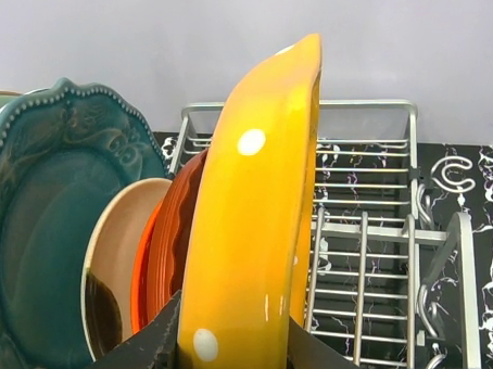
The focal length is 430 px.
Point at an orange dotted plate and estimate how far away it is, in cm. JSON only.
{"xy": [245, 199], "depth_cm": 9.3}
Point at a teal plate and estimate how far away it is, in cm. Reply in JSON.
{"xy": [39, 231], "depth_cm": 22.1}
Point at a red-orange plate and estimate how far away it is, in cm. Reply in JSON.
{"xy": [164, 253], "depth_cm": 18.1}
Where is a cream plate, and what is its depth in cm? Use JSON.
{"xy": [110, 275], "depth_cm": 24.0}
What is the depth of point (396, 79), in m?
0.504
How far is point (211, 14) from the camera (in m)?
0.476
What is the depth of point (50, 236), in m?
0.228
